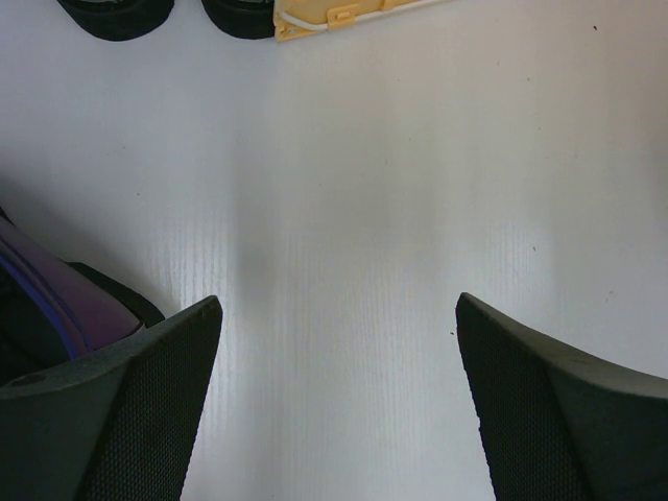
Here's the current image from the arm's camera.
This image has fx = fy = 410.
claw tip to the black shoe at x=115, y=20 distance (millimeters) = 238
